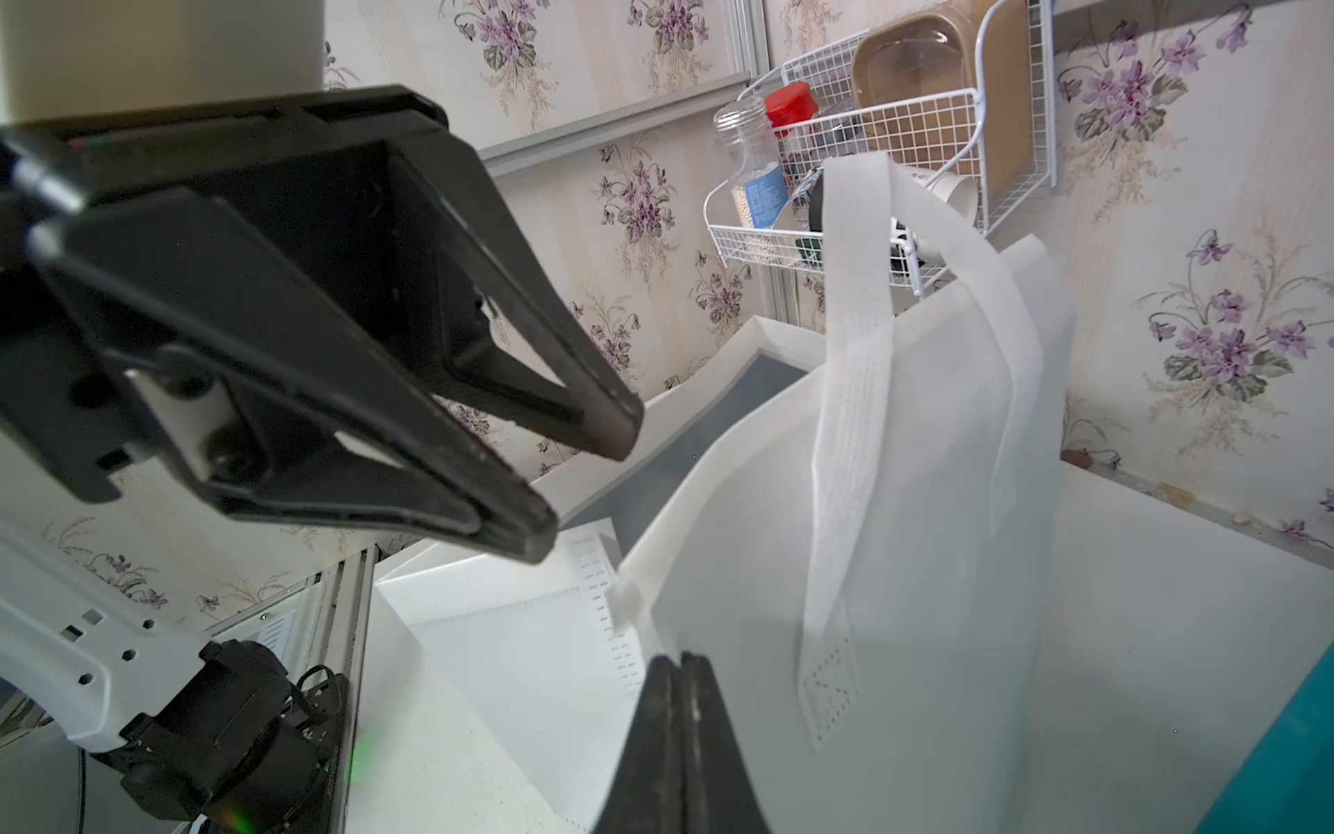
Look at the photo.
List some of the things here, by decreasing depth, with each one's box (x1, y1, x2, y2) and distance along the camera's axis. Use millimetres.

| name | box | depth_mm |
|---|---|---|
| red lid jar | [765, 81, 818, 128] | 522 |
| clear jar with blue label | [713, 96, 788, 229] | 510 |
| white wire basket | [704, 0, 1056, 296] | 388 |
| brown plastic container | [853, 0, 1032, 196] | 373 |

